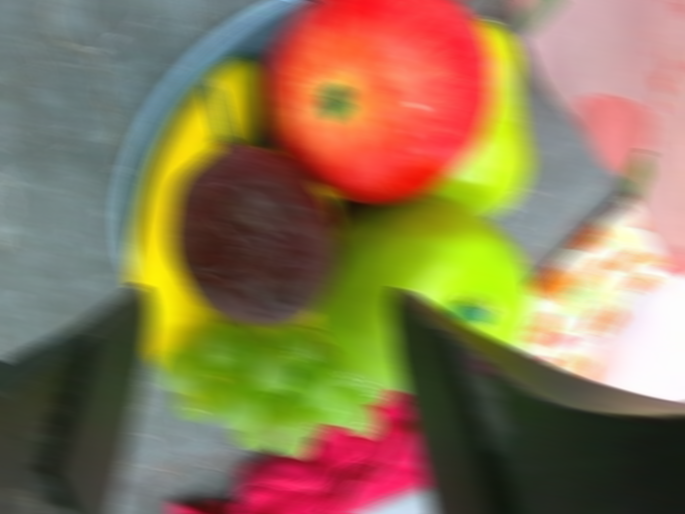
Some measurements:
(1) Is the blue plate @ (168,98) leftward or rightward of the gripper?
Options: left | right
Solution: left
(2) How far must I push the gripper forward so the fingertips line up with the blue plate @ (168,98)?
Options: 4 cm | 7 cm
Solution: 7 cm
